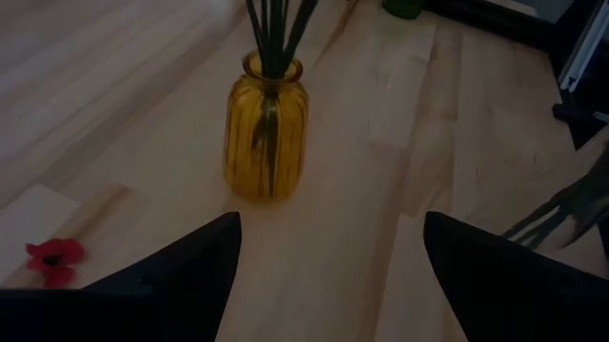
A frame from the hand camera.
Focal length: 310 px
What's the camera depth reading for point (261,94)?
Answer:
20.0cm
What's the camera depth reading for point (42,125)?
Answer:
26.6cm
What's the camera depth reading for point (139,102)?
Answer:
30.2cm
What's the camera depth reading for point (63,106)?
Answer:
28.3cm
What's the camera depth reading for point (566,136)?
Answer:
38.9cm
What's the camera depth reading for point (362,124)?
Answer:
33.6cm
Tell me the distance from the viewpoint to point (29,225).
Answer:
21.6cm
